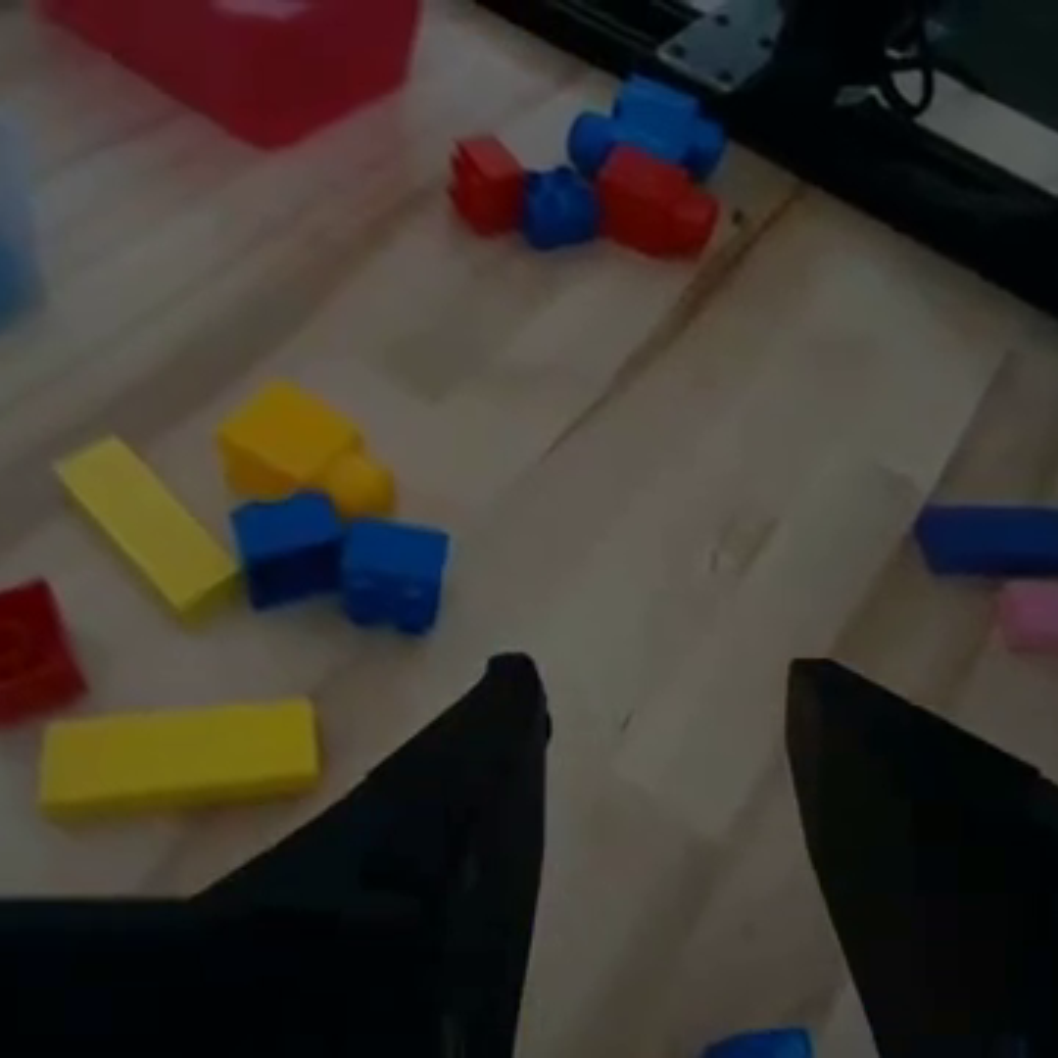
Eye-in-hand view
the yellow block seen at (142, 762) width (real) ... 27 mm
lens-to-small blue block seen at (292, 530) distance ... 302 mm
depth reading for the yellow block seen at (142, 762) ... 269 mm
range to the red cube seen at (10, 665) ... 270 mm
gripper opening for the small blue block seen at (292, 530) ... 31 mm
